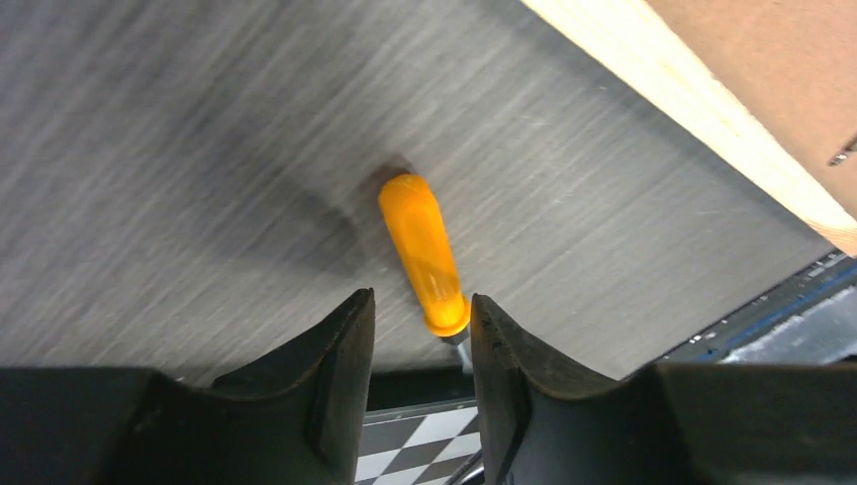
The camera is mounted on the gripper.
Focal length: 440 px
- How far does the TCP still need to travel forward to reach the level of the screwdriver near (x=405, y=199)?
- 0.3 inches.
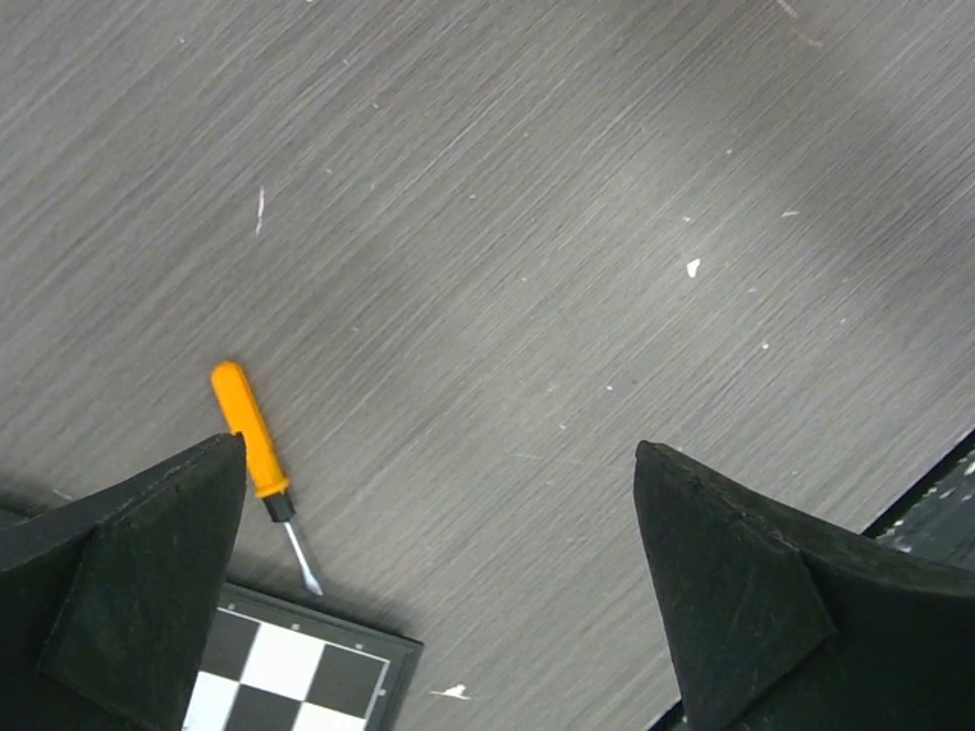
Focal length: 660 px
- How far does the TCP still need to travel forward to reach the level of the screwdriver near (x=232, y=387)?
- 5.3 inches.
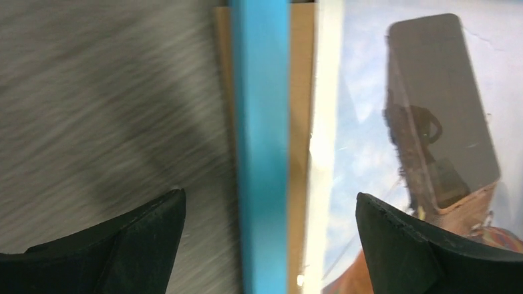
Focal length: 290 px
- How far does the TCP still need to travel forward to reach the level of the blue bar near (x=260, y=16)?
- 1.6 inches.
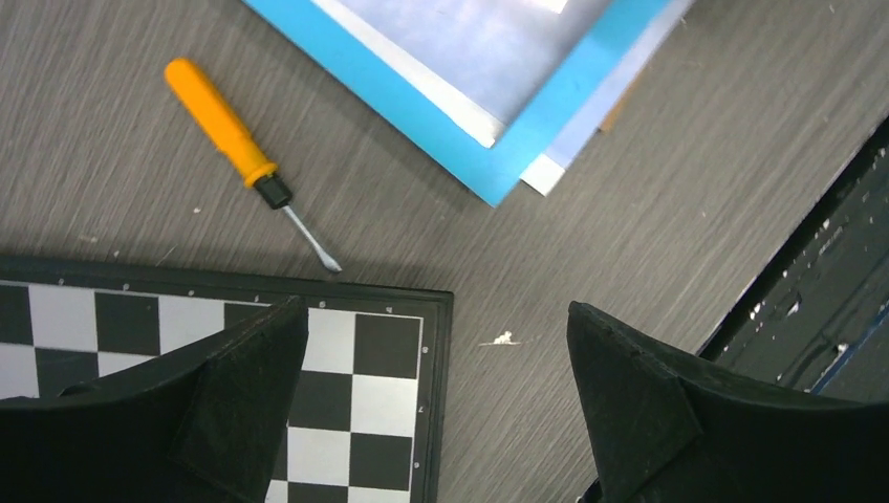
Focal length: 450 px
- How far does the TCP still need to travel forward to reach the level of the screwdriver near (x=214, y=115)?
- 4.7 inches.
